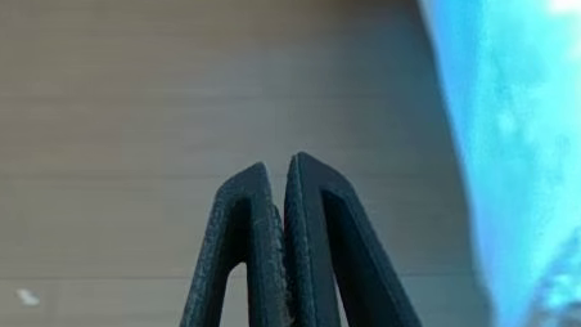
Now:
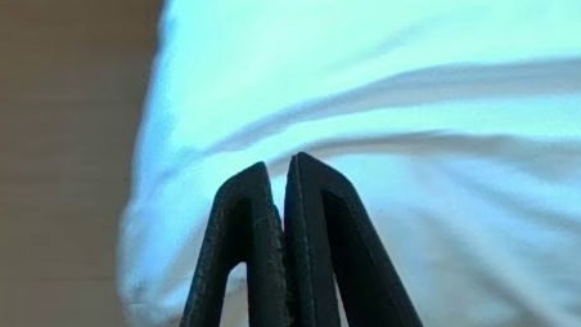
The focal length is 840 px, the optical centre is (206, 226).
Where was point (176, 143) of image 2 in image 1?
out of view
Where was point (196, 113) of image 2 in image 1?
out of view
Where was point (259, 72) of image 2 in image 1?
out of view
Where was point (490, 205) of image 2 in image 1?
out of view
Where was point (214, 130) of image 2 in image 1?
out of view
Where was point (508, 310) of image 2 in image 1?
out of view
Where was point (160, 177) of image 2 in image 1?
out of view
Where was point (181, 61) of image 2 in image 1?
out of view
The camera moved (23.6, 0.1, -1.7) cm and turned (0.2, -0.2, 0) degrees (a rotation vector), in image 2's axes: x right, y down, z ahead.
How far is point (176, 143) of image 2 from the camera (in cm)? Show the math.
In image 1: out of view, so can't triangulate
Estimated depth ≈ 40.3 cm
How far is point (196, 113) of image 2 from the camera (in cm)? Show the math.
In image 1: out of view, so can't triangulate
Estimated depth ≈ 40.9 cm
